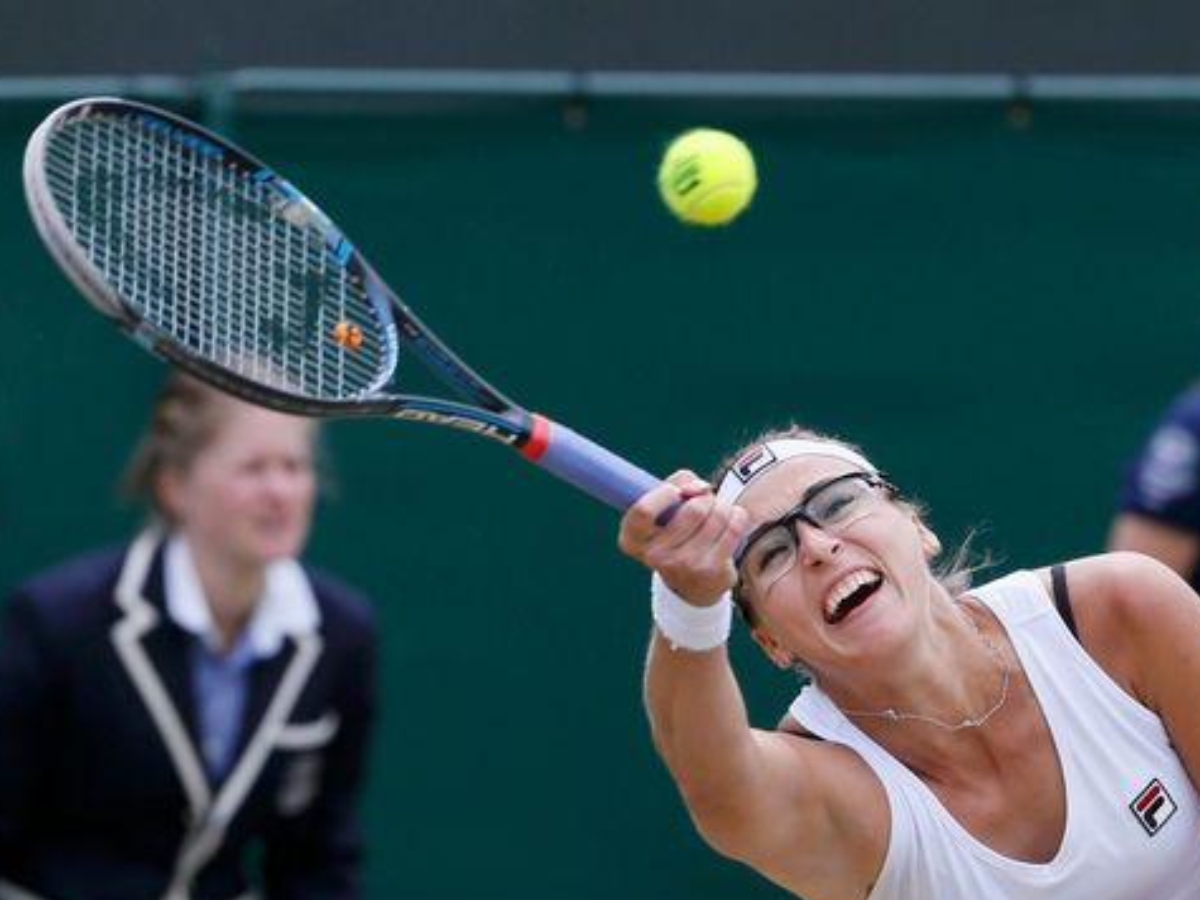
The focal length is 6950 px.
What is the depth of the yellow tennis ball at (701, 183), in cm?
946.9
